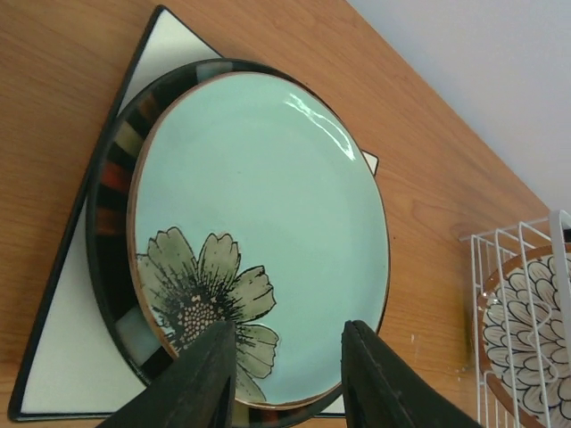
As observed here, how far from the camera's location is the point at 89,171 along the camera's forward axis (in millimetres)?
171

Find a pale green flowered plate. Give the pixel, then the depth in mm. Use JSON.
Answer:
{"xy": [259, 223], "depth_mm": 222}

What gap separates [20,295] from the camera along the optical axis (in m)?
0.158

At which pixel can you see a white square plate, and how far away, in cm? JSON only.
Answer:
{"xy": [71, 357], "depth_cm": 14.7}

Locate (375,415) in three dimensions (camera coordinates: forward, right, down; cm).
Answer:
(6.7, 1.8, 3.9)

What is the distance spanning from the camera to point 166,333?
15.4cm

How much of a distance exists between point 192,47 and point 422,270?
0.320 m

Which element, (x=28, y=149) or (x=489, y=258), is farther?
(x=489, y=258)

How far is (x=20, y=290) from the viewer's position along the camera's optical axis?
0.519 feet

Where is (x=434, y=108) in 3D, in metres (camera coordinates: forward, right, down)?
(0.485, 0.213, -0.149)

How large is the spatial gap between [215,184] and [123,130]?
0.057 metres

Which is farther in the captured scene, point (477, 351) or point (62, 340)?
point (477, 351)

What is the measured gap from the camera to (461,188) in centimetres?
49.7

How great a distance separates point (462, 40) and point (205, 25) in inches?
13.49

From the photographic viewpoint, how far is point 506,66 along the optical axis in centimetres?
45.5

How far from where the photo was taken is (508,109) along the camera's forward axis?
1.728 ft

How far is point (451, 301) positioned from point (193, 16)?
402mm

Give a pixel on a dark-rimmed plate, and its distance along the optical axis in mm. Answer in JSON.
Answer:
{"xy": [111, 183], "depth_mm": 157}

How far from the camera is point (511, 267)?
1.342ft

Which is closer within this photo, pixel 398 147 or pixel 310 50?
pixel 310 50
